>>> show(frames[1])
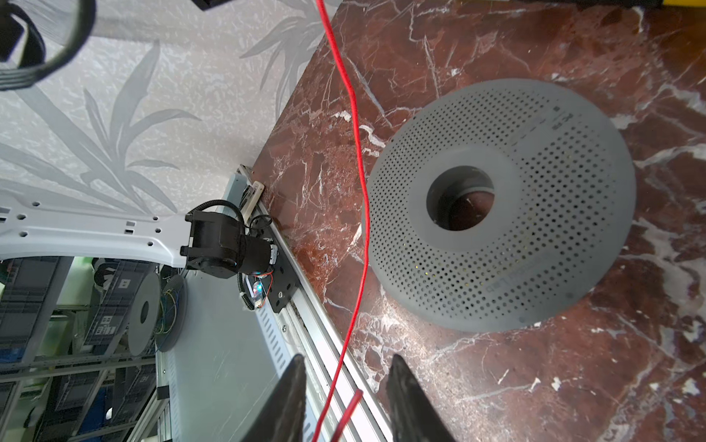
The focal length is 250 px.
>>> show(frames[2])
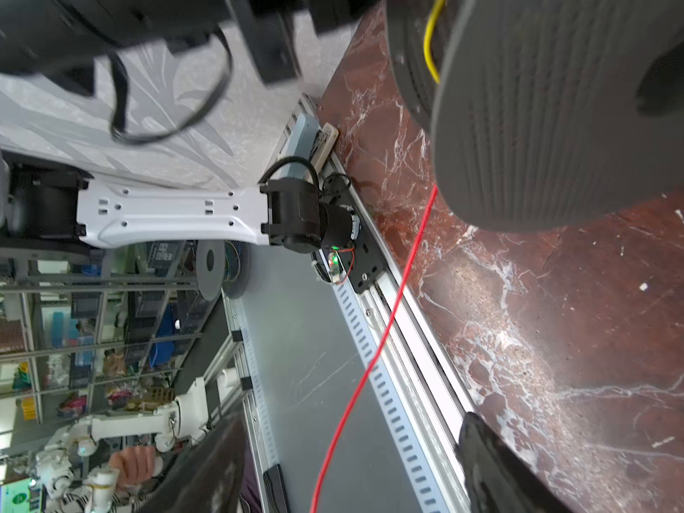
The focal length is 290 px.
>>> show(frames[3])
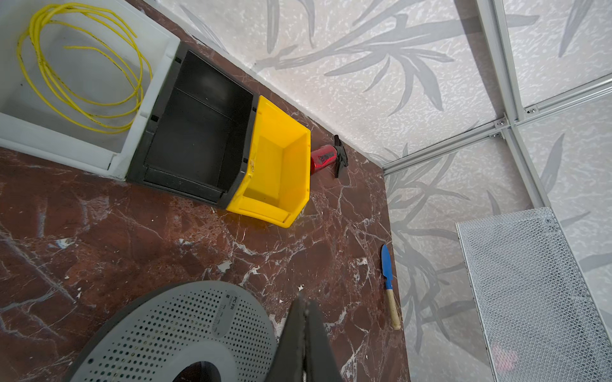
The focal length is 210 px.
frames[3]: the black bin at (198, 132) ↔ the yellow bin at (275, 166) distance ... 15 cm.
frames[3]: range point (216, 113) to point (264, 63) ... 19 cm.
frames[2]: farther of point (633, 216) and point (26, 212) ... Point (26, 212).
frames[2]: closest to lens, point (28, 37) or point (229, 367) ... Point (28, 37).
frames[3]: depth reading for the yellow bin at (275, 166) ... 44 cm.
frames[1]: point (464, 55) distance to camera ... 32 cm.
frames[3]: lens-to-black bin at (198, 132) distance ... 35 cm.
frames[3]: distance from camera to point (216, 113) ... 38 cm.
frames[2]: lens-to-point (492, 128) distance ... 9 cm.
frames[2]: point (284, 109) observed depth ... 63 cm.
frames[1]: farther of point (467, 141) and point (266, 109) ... Point (266, 109).
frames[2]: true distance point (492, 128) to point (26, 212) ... 42 cm.
